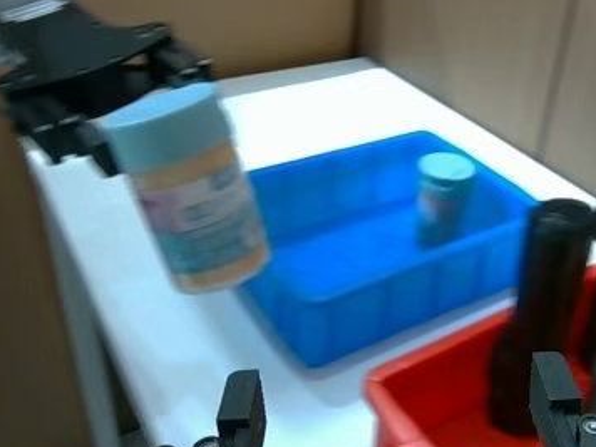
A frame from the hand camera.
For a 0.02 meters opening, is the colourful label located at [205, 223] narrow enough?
no
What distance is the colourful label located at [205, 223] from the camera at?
about 0.270 meters
